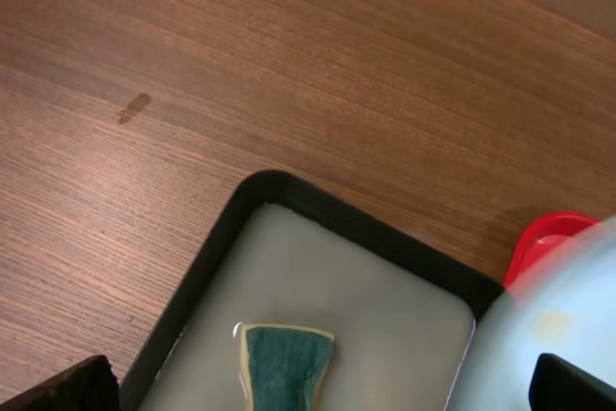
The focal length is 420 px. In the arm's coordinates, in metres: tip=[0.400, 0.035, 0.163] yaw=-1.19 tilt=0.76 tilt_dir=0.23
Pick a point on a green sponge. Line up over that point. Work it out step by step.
Green sponge: at (279, 389)
Spot straight below the gripper: (284, 364)
Gap right in the picture ≈ -0.002 m
Gap up in the picture ≈ -0.013 m
Picture right, in the arm's axes = (cos(yaw), sin(yaw)) = (cos(-1.19), sin(-1.19)) = (0.372, -0.928)
Picture up, in the arm's axes = (-sin(yaw), cos(yaw)) = (0.928, 0.372)
Move = gap right · picture right + gap up · picture up = -0.002 · (0.372, -0.928) + (-0.013) · (0.928, 0.372) = (-0.013, -0.003) m
New position = tip + move = (0.400, 0.035) + (-0.013, -0.003) = (0.387, 0.032) m
Distance to move = √((-0.013)² + (-0.003)²) = 0.013 m
Lined up to begin with (within 0.02 m)? 0.013 < 0.02, so yes
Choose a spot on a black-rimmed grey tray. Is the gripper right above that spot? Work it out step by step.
Black-rimmed grey tray: at (363, 274)
Spot straight below the gripper: (284, 364)
Gap right in the picture ≈ 0.052 m
Gap up in the picture ≈ 0.058 m
Picture right, in the arm's axes = (cos(yaw), sin(yaw)) = (cos(-1.19), sin(-1.19)) = (0.372, -0.928)
Picture up, in the arm's axes = (-sin(yaw), cos(yaw)) = (0.928, 0.372)
Move = gap right · picture right + gap up · picture up = 0.052 · (0.372, -0.928) + 0.058 · (0.928, 0.372) = (0.073, -0.027) m
New position = tip + move = (0.400, 0.035) + (0.073, -0.027) = (0.473, 0.008) m
Distance to move = √(0.073² + (-0.027)²) = 0.078 m
Lined up (within 0.02 m)? 0.078 ≥ 0.02, so no
